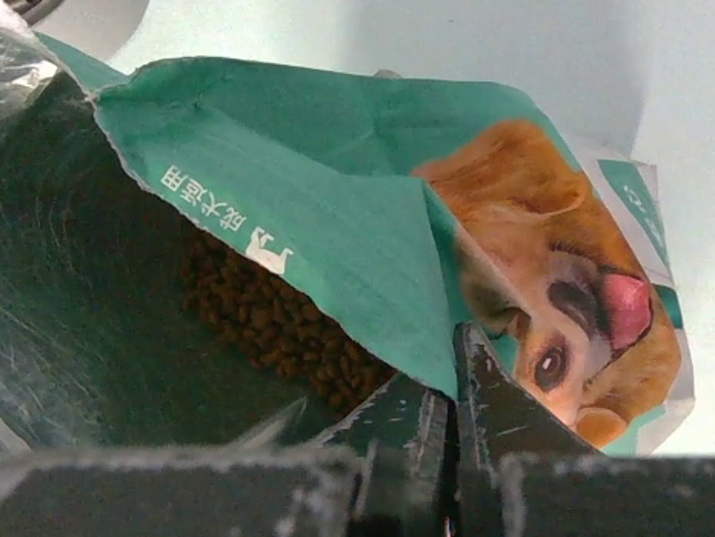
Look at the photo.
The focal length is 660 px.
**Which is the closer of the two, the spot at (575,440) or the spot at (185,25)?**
the spot at (575,440)

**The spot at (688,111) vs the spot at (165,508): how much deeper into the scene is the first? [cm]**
39.8 centimetres

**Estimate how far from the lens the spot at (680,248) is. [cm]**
44.6 centimetres

